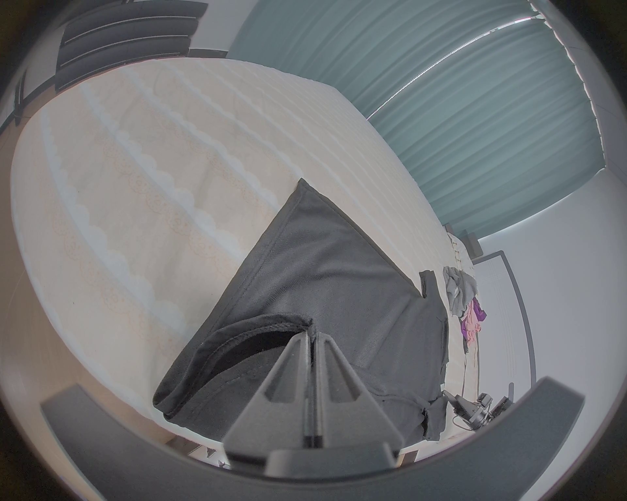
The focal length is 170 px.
Operator: What is the distance between the point at (320,188) and the point at (364,110), measured point to point? Use centimeters. Format: JSON
Robot: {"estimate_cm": 145.8}
Operator: What is the distance between the point at (409,362) and the point at (262,288), measured point to point? Use centimeters. Format: JSON
Robot: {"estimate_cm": 29.6}
Operator: What is the distance between the point at (226,319) and the point at (367,104), measured point to point? Use centimeters. Format: JSON
Robot: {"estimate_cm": 168.3}
